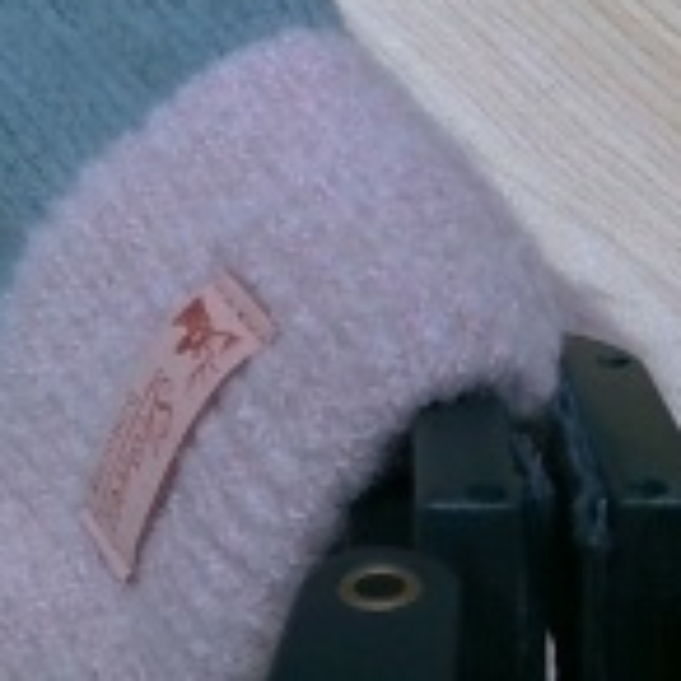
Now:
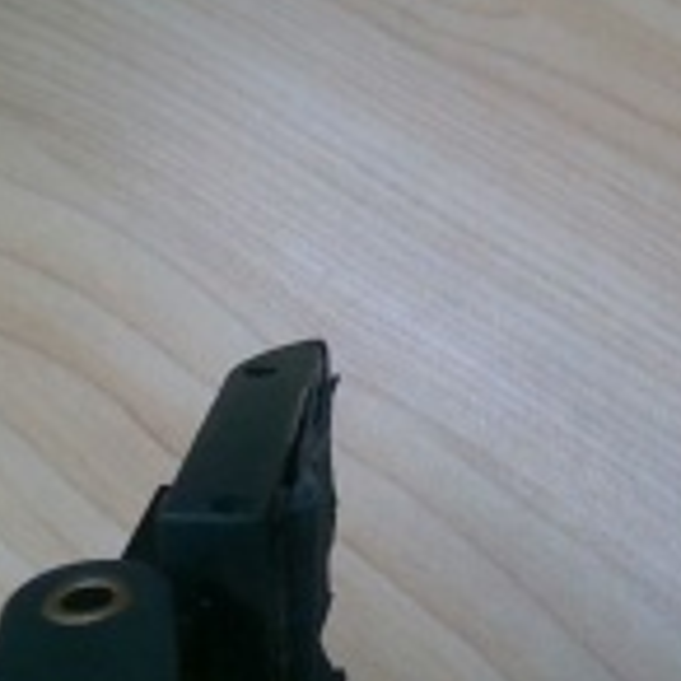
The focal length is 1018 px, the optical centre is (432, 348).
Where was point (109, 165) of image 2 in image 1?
out of view
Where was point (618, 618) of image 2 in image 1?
out of view
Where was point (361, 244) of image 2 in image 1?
[596, 61]
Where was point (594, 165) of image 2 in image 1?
out of view
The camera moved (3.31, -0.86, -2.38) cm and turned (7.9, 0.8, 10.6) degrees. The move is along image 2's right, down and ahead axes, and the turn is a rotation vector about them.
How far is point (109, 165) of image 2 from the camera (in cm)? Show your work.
Match in image 1: out of view, so can't triangulate
Depth by eye ≈ 21.8 cm
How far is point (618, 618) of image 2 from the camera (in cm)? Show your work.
Match in image 1: out of view, so can't triangulate
Depth by eye ≈ 16.8 cm
